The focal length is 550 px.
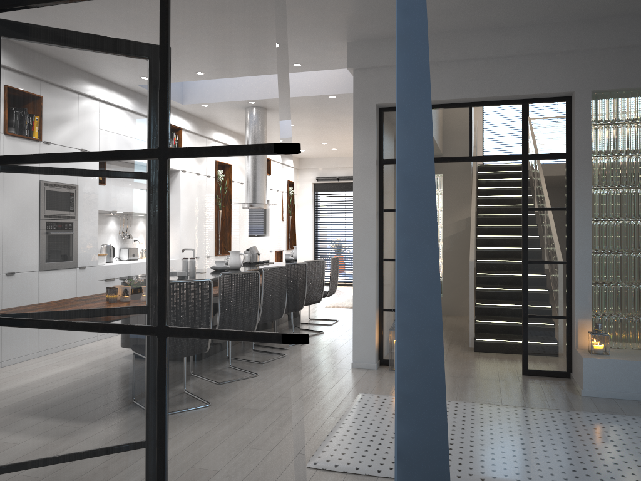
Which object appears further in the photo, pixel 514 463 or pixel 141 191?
pixel 514 463

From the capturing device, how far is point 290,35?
552cm

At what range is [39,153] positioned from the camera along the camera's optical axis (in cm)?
173

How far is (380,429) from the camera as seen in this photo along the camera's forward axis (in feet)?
12.6

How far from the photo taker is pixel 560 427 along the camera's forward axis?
3.90 metres

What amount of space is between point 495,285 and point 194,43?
6686mm

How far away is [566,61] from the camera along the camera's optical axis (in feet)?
17.0

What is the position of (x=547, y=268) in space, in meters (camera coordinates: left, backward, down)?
(-2.20, -5.38, 0.42)

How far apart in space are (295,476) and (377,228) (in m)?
4.38

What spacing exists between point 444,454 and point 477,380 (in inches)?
157

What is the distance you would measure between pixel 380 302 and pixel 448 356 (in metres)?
1.14

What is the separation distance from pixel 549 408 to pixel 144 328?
382 cm

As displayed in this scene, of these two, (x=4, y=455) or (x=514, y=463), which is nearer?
(x=4, y=455)

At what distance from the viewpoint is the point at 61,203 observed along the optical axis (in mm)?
1705

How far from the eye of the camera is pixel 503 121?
217 inches

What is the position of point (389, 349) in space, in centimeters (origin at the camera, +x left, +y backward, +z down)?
(-72, -580, 129)

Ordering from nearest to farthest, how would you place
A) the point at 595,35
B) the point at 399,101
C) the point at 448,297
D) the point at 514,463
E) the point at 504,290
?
the point at 399,101
the point at 514,463
the point at 595,35
the point at 504,290
the point at 448,297

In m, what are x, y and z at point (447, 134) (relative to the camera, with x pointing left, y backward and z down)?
(-1.29, -5.66, -0.93)

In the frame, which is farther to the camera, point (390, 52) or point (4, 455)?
point (390, 52)

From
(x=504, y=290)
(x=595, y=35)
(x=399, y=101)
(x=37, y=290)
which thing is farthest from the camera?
(x=504, y=290)

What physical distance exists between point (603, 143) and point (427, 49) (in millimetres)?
4346

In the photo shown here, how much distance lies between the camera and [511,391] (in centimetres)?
486

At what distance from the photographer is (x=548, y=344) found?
5364mm
